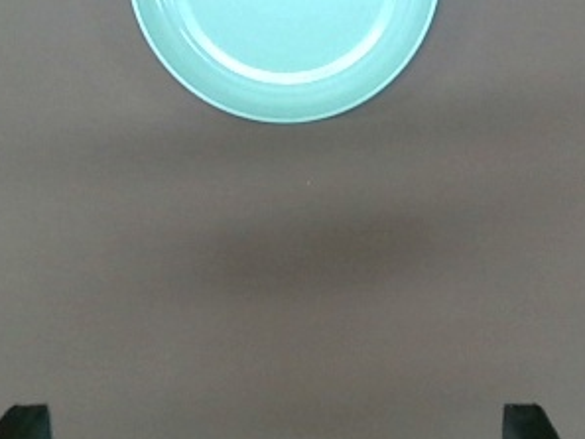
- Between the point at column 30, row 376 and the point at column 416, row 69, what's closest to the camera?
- the point at column 416, row 69
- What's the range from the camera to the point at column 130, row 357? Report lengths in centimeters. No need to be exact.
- 58 cm
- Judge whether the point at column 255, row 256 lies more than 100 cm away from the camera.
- no
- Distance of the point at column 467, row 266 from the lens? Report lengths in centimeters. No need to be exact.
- 55 cm
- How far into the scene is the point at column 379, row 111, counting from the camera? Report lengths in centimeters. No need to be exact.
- 52 cm
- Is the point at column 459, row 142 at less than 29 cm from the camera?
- no
